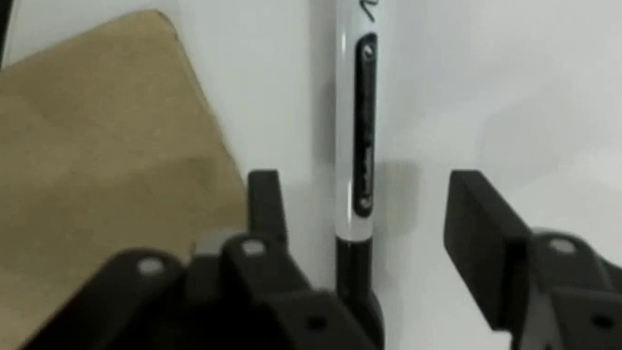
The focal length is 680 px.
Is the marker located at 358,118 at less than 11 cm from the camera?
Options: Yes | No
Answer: No
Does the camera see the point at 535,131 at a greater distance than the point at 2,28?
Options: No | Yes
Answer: No
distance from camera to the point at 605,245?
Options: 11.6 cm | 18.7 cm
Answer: 18.7 cm
